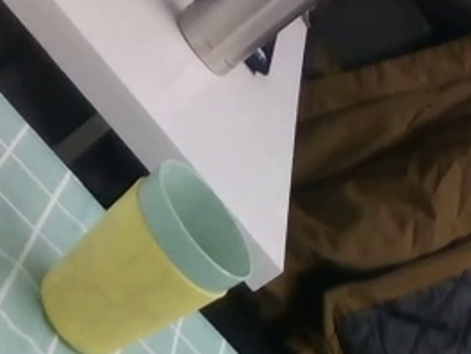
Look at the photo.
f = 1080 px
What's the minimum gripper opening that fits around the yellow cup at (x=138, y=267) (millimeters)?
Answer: Approximately 69 mm
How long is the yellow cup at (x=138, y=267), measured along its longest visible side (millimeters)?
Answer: Approximately 117 mm
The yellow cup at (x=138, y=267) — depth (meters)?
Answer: Approximately 0.55 m
